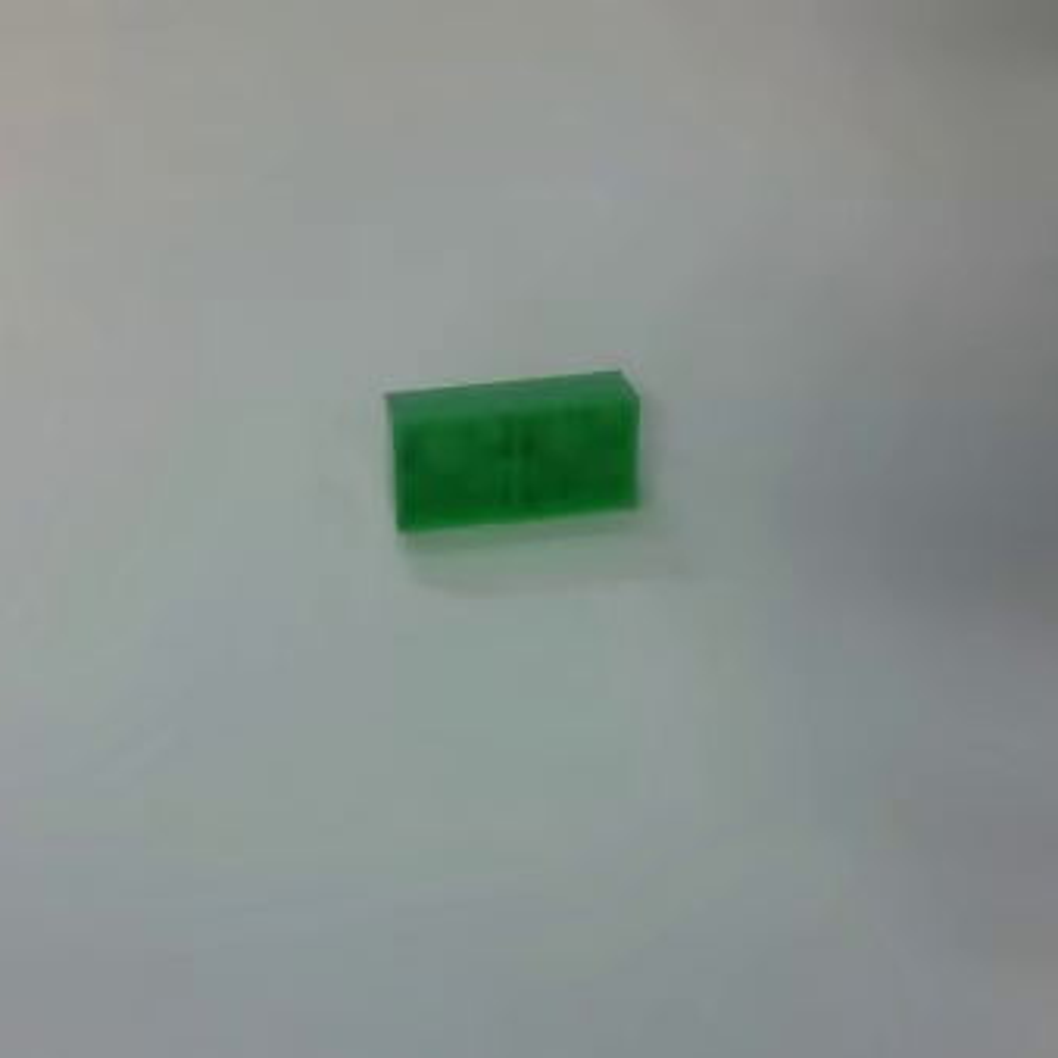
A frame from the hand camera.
[request] How far should the jaws open to grab the green block at (529, 450)? Measure in metres.
[reply] 0.017 m
[request] So how long's the green block at (529, 450)?
A. 0.031 m B. 0.019 m
[reply] A. 0.031 m
